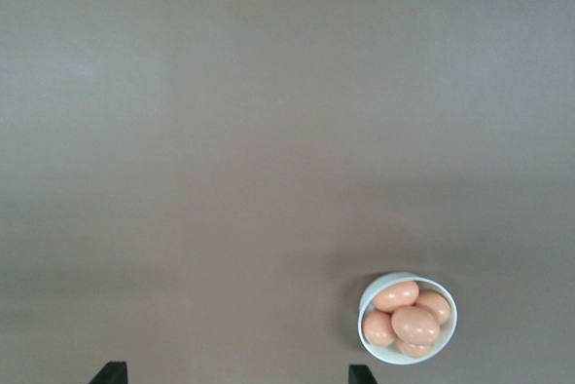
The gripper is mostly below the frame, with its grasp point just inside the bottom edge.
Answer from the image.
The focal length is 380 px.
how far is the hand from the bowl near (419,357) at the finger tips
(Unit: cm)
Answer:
Around 37.3 centimetres
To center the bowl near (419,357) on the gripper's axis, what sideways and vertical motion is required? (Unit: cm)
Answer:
20.4 centimetres to the right, 12.5 centimetres down
